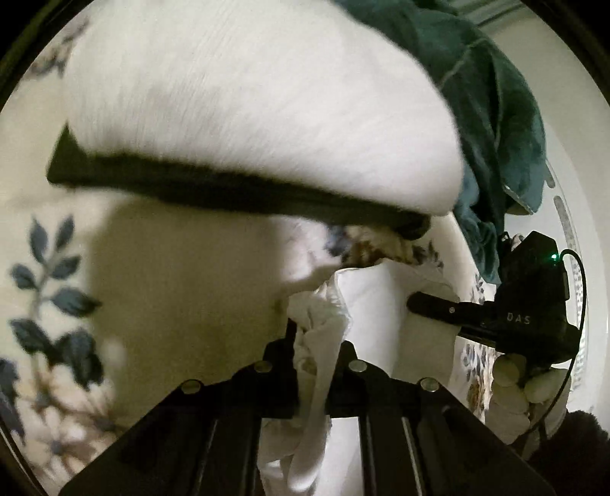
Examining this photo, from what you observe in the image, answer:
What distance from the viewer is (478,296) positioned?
0.353 m

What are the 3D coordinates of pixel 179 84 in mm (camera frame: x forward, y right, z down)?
(64, -51, -70)

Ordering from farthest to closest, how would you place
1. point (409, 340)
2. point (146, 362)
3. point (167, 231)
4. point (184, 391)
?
point (409, 340)
point (167, 231)
point (146, 362)
point (184, 391)

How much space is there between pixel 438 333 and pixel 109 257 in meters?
0.258

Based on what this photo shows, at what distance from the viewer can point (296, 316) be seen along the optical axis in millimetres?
121

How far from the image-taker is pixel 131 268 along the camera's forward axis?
0.096 metres

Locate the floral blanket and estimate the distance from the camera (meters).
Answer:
(172, 275), 0.108 meters

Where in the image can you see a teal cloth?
(496, 115)

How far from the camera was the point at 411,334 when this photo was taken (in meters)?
0.182

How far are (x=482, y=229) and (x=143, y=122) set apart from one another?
21.37 inches

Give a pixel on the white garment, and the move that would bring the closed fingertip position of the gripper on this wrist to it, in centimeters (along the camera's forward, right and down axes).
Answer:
(366, 305), offset (2.8, 4.2, -0.1)

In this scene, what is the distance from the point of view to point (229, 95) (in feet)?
0.248

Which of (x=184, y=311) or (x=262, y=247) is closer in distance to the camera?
(x=184, y=311)

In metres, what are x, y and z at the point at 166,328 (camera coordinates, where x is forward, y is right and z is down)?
(0.099, -0.071, 0.036)

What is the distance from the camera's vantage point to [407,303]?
18.8cm

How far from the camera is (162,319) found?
9.9 cm

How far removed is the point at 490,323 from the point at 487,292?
352mm

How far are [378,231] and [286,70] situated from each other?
0.489 feet

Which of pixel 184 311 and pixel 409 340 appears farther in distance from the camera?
pixel 409 340

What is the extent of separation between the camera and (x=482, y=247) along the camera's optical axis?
0.386m
